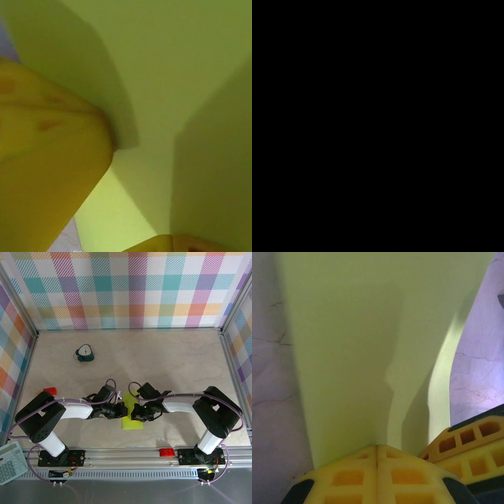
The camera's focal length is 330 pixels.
Need depth of the point at 35,19 from the camera. Answer in mm. Digits only.
Answer:
89
Next: the point at 210,214 or the point at 211,34, which is closer to the camera?
Answer:
point at 211,34
What's the distance to the point at 228,157 from the camera position? Answer in mm. Digits only.
Answer:
65
Give me the range from the camera to the point at 197,232. Answer in mm. Digits only.
Answer:
82
